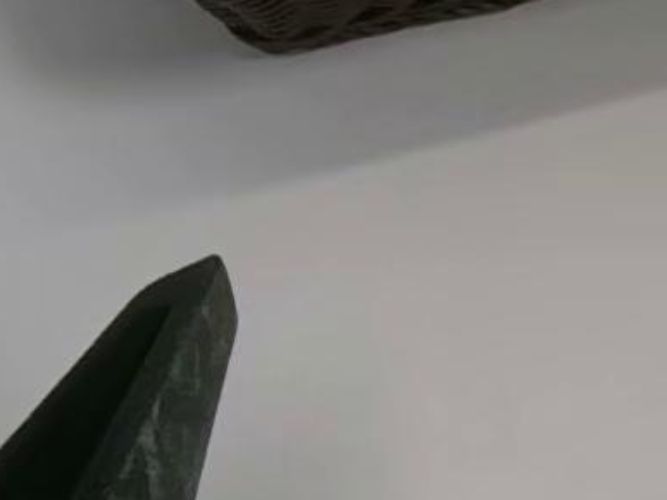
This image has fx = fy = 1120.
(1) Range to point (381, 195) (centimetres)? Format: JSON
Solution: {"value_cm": 38.5}
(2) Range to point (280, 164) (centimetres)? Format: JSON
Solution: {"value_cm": 39.7}
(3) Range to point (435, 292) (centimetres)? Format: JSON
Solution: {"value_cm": 36.6}
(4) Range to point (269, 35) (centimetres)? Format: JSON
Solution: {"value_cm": 39.4}
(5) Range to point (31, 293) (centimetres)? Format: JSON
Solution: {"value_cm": 39.4}
